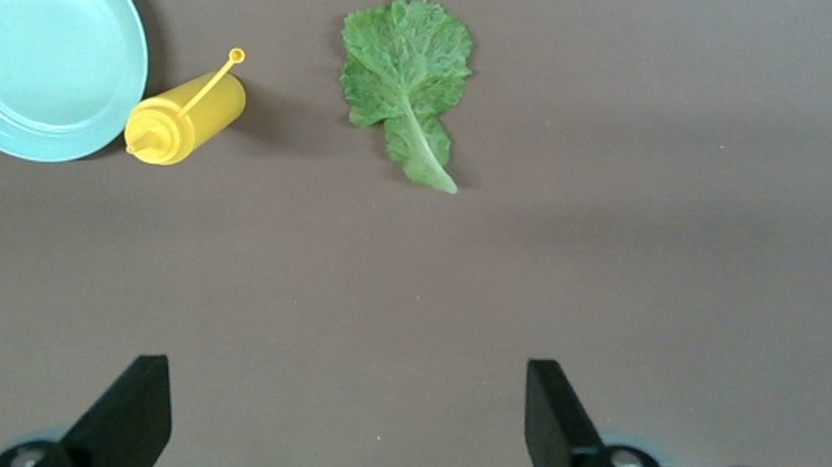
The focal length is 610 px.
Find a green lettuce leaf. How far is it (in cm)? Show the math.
Position in the image: (406, 71)
Edges: (401, 166), (409, 1)
Apparent size = sqrt((409 - 401)**2 + (166 - 1)**2) = 165 px
True size ~ 14.2 cm
Depth = focal length * true size / apparent size = 610 * 14.2 / 165 = 52.5 cm
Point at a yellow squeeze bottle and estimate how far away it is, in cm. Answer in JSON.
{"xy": [175, 121], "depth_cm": 40.3}
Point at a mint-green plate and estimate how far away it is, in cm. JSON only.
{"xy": [32, 38], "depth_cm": 53.2}
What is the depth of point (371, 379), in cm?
61.8
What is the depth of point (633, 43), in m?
0.524
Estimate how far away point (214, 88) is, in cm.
46.9
